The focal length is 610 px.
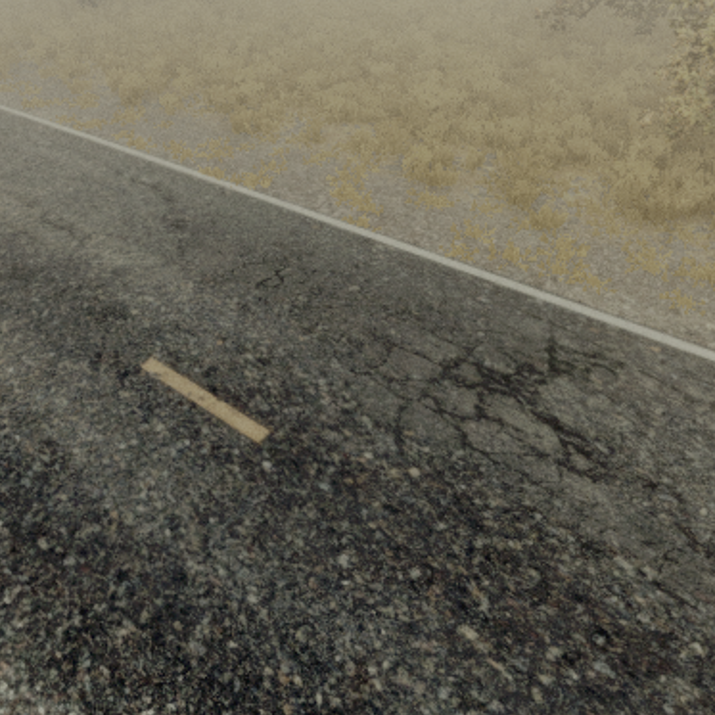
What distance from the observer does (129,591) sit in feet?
16.5

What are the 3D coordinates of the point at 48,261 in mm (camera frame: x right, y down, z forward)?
(-4363, -1349, 8105)

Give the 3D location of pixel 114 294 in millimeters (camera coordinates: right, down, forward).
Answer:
(-3164, -826, 7596)

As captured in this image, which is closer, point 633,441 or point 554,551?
point 554,551

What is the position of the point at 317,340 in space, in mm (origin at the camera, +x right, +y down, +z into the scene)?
(-483, -226, 7012)

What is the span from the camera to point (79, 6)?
1879 cm

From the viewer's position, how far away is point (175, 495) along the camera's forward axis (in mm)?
5609

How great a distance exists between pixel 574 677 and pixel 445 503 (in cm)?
145

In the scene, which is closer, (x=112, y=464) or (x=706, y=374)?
(x=112, y=464)

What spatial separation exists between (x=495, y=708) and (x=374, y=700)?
2.59 feet

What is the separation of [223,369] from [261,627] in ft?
8.90

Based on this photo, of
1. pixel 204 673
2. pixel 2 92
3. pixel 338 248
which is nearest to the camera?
pixel 204 673

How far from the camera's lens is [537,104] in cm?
1156

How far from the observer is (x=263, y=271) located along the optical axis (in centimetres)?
797

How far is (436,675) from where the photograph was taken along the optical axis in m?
4.69

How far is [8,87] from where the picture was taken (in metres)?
13.7

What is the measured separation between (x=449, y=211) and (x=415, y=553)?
5.64m

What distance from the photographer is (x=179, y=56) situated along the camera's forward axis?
14.1 meters

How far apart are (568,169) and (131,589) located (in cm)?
903

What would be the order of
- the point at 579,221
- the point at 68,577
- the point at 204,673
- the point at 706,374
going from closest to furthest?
the point at 204,673 < the point at 68,577 < the point at 706,374 < the point at 579,221

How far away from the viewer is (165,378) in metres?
6.57

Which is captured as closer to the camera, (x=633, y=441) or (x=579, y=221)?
(x=633, y=441)

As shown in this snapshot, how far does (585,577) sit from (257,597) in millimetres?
2503
